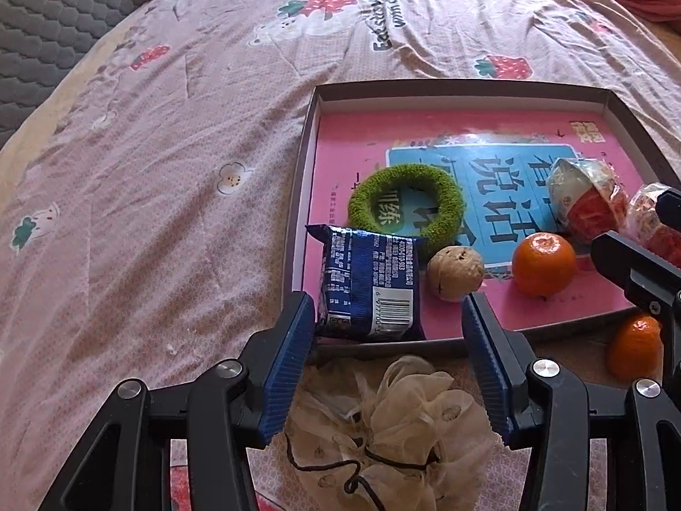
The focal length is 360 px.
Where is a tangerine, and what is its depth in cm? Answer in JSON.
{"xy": [544, 262], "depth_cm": 18.6}
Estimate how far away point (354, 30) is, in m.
0.409
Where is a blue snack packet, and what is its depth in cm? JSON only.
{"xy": [369, 291], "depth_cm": 16.8}
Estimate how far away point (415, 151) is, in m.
0.282
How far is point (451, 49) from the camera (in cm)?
38.9
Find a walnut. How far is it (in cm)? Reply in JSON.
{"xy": [455, 274], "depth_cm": 18.6}
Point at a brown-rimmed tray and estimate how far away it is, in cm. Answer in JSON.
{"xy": [455, 88], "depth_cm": 30.7}
